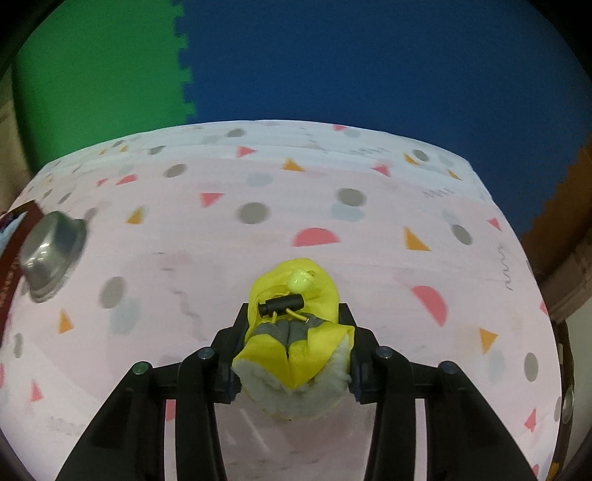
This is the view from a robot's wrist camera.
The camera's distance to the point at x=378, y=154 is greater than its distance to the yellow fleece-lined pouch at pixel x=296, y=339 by 22 cm.
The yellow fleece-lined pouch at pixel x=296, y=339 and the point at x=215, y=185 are 21 cm apart.
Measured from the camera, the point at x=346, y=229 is 20 cm away.
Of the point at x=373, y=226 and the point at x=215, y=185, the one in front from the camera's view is the point at x=373, y=226.
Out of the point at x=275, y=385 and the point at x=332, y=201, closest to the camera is the point at x=275, y=385.
